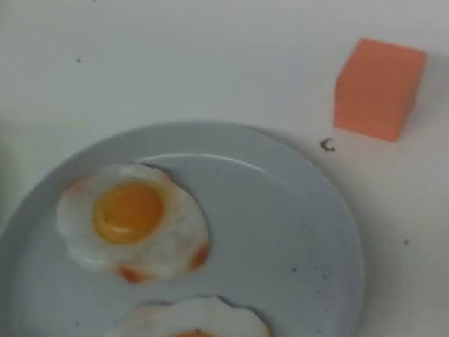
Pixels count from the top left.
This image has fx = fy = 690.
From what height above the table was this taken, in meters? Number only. 0.311
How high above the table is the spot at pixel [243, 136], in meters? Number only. 0.017
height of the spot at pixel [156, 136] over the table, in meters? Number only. 0.016
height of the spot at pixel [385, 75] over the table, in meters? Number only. 0.036
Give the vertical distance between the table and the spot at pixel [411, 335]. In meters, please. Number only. 0.000
